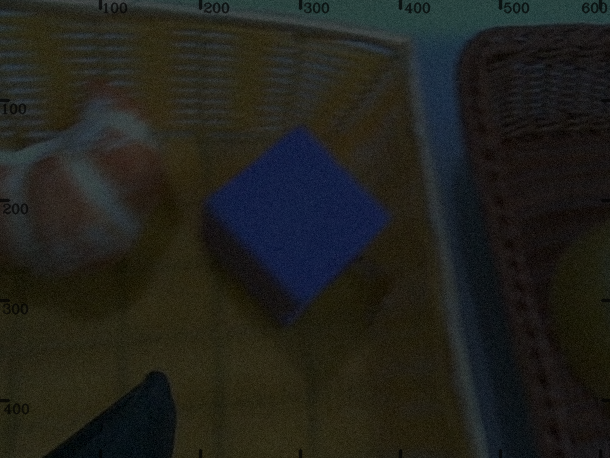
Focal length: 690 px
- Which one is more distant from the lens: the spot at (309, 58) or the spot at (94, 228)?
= spot at (309, 58)
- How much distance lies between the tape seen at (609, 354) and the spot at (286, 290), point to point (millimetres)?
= 156
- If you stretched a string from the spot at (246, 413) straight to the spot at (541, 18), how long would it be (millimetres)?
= 316
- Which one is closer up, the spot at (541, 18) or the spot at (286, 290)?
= spot at (286, 290)
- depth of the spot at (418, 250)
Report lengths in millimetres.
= 319
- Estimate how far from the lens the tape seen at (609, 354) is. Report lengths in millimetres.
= 310
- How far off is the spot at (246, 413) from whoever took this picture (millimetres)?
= 323
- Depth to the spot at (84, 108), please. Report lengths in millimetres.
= 322
